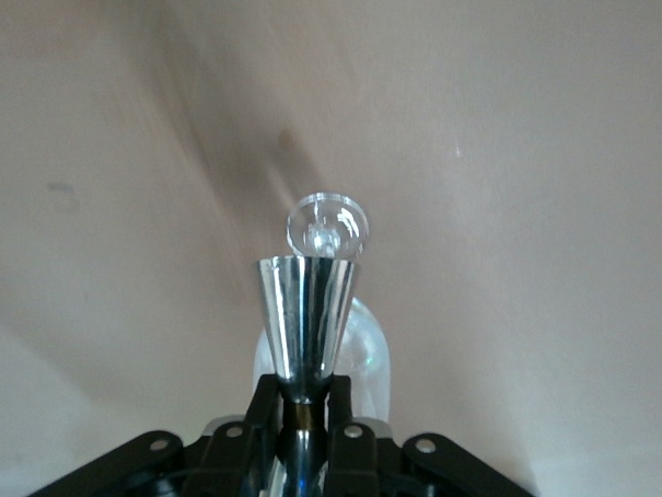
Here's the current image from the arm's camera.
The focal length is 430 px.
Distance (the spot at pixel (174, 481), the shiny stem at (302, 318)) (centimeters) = 6
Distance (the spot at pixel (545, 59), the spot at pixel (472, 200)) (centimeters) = 11
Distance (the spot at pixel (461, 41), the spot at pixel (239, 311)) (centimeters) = 30
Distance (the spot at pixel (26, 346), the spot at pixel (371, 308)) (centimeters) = 37
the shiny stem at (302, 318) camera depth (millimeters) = 138
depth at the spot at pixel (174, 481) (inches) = 4
